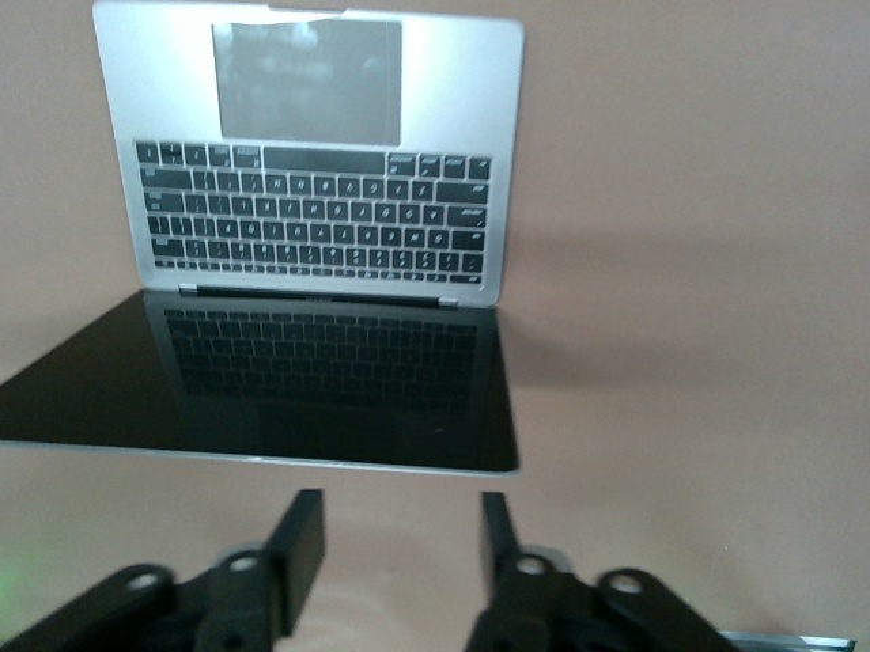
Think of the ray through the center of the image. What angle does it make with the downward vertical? ~21 deg.
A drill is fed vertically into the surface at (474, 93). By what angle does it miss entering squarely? ~1 deg.
